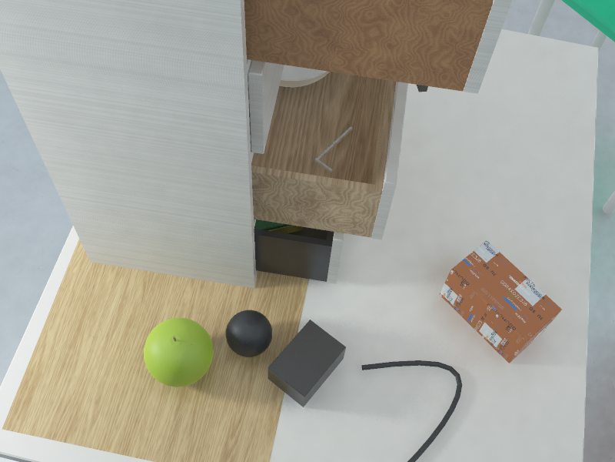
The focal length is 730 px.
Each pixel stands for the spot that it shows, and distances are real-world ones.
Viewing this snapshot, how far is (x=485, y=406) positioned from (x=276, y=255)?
1.027 ft

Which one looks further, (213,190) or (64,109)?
(213,190)

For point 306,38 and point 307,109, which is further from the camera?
point 307,109

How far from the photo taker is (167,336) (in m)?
0.839

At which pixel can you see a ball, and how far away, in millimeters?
[248, 333], 864 millimeters

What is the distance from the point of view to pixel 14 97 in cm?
67.7

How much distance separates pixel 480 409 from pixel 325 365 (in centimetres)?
19.8

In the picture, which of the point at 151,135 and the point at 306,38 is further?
the point at 151,135

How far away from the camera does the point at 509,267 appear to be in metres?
0.901

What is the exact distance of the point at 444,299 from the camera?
3.133 feet

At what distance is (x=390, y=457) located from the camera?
0.854m

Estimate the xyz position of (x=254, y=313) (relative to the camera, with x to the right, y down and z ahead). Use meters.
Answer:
(-0.064, 0.098, 0.883)

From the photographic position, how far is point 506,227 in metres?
1.016

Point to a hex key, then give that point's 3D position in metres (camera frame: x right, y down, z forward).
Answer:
[330, 148], at (0.027, -0.099, 0.885)

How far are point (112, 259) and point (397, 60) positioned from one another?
51.1cm

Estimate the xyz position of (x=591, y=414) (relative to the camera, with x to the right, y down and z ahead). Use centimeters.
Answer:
(61.2, 39.5, 158.3)

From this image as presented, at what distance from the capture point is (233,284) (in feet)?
3.129

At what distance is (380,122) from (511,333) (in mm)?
300

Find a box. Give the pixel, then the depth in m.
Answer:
[306,363], 0.862 m

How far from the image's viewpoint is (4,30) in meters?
0.600
